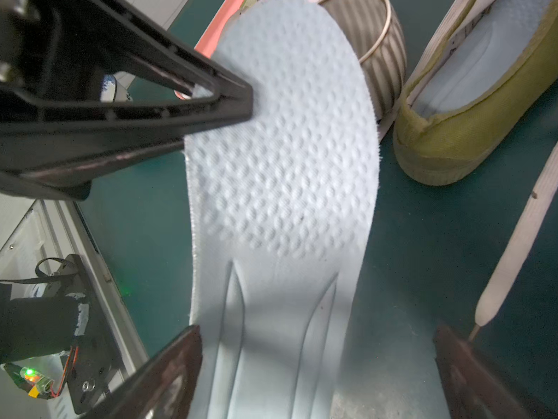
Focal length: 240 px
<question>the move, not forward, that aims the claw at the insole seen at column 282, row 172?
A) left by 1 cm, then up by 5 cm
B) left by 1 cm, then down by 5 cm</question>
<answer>A) left by 1 cm, then up by 5 cm</answer>
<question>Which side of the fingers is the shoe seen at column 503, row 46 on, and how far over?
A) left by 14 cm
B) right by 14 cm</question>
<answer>B) right by 14 cm</answer>
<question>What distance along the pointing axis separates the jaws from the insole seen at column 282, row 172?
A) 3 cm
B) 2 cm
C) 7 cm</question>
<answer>A) 3 cm</answer>
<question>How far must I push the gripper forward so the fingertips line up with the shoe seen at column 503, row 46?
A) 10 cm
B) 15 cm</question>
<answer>B) 15 cm</answer>
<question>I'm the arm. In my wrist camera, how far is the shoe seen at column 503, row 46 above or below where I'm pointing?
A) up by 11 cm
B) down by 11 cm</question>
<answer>A) up by 11 cm</answer>
